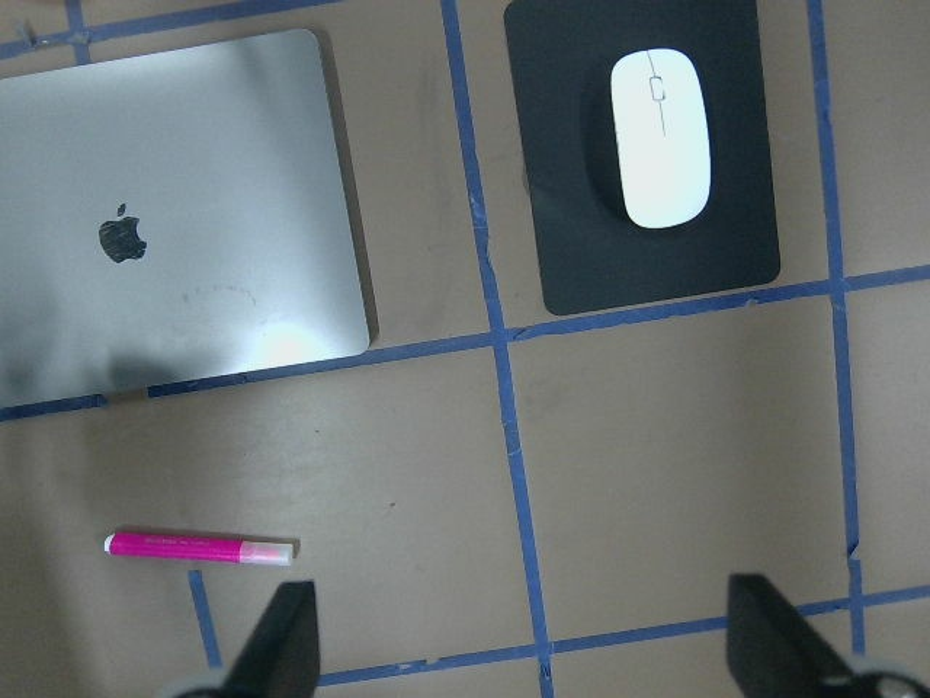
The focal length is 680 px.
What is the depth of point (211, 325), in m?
0.457
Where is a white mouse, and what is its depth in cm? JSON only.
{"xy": [660, 117], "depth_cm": 42.3}
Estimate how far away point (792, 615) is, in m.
0.124
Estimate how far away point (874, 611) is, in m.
0.508
